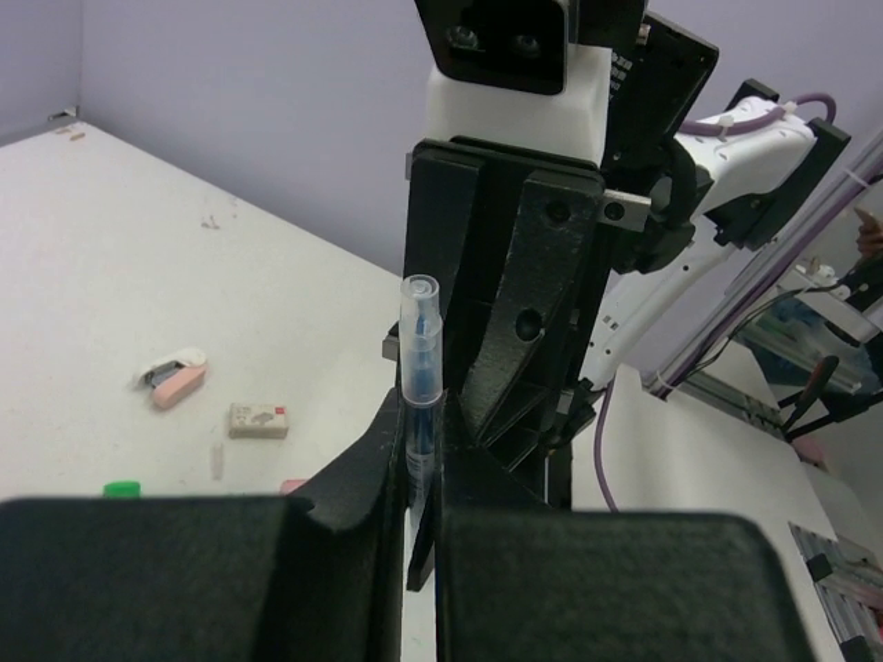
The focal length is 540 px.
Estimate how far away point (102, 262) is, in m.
0.606
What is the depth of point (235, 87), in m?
0.774
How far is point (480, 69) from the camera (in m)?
0.156
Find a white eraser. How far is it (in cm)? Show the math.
Position in the image: (258, 421)
Opposite edges: (229, 420), (286, 420)
Size in pixels = 286 - 229 = 57 px
Real size ≈ 5.3 cm
Distance = focal length · real size / size in pixels = 540 · 5.3 / 57 = 50.2 cm
